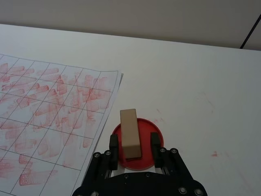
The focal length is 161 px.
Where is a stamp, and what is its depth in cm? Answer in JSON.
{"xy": [131, 133], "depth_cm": 16.7}
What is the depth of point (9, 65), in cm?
29.1
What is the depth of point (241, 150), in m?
0.20
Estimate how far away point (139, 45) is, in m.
0.31
